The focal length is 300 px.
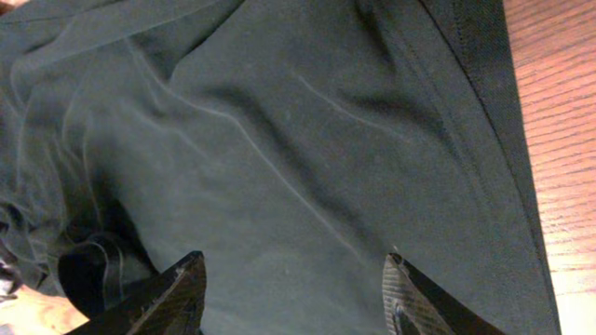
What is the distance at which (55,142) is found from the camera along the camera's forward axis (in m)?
0.315

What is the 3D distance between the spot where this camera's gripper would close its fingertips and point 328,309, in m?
0.170

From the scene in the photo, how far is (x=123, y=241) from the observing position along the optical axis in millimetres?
324

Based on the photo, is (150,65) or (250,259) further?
(250,259)

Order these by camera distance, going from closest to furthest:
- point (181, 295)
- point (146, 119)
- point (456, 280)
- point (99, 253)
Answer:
point (181, 295) < point (456, 280) < point (146, 119) < point (99, 253)

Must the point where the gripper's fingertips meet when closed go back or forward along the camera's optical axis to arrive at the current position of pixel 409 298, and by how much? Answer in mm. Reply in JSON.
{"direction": "back", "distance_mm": 20}

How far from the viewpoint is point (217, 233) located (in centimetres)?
26.2

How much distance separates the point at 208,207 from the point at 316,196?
0.330 feet

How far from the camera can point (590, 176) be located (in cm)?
14.3

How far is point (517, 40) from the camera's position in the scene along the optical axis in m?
0.137

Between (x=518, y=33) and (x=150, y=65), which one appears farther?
(x=150, y=65)

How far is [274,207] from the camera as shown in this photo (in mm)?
227

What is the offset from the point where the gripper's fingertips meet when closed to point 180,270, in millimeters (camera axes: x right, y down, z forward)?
(-29, -8, -17)

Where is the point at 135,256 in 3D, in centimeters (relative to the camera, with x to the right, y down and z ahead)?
(-17.1, 9.7, 32.1)

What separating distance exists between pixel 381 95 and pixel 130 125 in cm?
21.0

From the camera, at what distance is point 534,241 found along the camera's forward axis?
163 mm

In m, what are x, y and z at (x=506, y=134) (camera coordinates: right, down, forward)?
(0.106, -0.016, 0.151)

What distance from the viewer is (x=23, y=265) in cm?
46.6

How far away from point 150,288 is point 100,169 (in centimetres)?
28.3

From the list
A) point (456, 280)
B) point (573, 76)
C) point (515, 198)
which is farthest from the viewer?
point (456, 280)

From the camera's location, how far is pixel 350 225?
0.675 feet

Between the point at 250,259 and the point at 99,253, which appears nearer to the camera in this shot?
the point at 250,259

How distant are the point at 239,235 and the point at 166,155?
0.092m

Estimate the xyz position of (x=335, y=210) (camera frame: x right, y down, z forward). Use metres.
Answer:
(0.028, 0.030, 0.206)

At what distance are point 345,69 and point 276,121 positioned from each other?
57 millimetres

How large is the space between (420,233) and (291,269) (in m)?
0.105

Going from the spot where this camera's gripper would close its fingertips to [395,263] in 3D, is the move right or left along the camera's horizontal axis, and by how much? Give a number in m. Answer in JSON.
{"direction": "right", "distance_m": 0.029}
